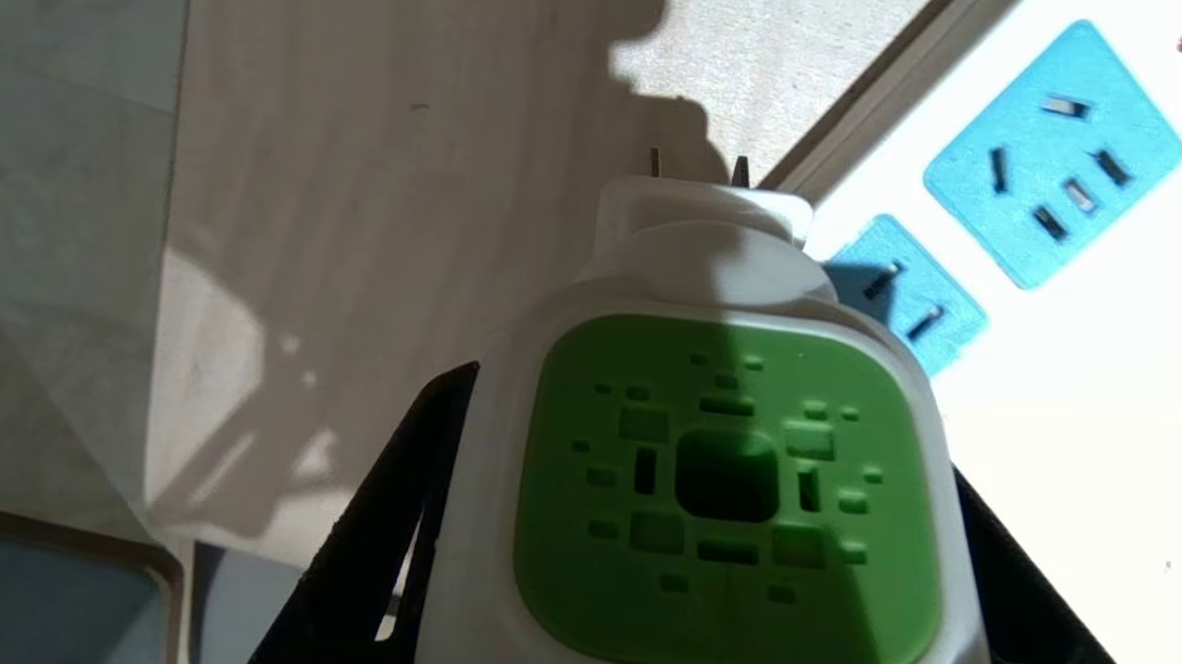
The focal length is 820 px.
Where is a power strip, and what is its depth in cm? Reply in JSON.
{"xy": [1078, 70], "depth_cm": 17.0}
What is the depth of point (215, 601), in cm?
93.9
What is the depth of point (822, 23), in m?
0.19
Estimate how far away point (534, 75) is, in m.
0.20
